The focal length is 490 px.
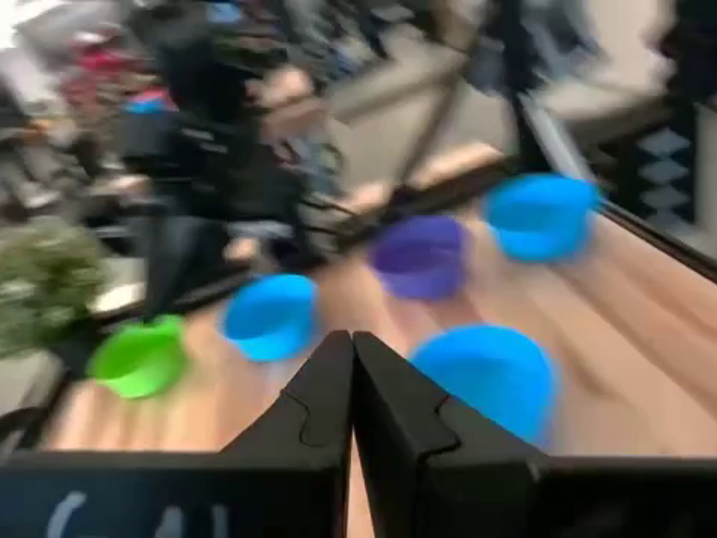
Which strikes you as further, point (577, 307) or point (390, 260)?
point (390, 260)

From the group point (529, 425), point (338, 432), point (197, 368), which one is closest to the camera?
point (338, 432)

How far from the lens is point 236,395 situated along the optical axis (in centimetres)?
52.5

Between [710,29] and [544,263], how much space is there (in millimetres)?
408

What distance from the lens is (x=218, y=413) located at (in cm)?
51.0

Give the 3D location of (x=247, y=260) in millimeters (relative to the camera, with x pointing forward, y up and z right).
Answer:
(765, 13, -180)

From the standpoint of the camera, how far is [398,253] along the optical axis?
2.035 feet

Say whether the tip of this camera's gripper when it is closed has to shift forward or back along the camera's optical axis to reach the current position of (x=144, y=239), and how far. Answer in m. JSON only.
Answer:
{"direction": "forward", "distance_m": 0.227}

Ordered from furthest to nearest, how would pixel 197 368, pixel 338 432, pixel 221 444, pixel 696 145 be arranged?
pixel 696 145 → pixel 197 368 → pixel 221 444 → pixel 338 432

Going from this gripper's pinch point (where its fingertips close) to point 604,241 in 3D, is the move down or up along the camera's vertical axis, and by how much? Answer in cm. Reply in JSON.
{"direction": "up", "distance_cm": 5.0}

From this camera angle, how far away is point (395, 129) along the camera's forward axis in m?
3.541

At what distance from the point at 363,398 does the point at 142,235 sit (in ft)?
0.987

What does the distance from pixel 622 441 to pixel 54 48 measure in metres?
5.318

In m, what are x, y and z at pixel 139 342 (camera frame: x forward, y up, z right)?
(0.623, -0.099, -0.294)

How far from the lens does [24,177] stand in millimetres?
4402

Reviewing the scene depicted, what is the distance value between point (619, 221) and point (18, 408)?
2.508 feet

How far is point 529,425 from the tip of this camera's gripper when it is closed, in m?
0.317

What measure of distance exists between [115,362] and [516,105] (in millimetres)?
620

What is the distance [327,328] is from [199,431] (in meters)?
0.184

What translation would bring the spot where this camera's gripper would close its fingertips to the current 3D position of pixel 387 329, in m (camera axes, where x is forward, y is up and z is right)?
(0.428, -0.047, 0.031)

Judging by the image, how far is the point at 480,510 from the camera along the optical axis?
0.048 meters

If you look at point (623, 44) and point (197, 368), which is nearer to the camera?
point (197, 368)

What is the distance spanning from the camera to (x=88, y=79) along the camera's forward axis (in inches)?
173.43

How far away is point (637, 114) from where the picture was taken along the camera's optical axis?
720mm

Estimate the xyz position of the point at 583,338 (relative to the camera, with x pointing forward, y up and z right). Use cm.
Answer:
(44.6, -6.2, 19.7)

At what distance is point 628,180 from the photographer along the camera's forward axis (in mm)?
717

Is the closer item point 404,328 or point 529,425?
point 529,425
